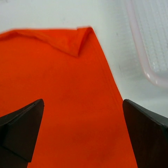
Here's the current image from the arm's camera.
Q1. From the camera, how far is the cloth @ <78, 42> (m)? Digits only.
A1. 0.336

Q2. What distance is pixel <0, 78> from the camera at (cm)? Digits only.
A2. 34.9

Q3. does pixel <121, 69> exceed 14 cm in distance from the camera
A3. Yes

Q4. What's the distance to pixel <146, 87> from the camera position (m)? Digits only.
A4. 0.306

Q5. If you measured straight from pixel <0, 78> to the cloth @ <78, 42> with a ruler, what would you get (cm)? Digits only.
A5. 21.9

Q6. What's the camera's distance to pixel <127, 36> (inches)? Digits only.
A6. 13.1

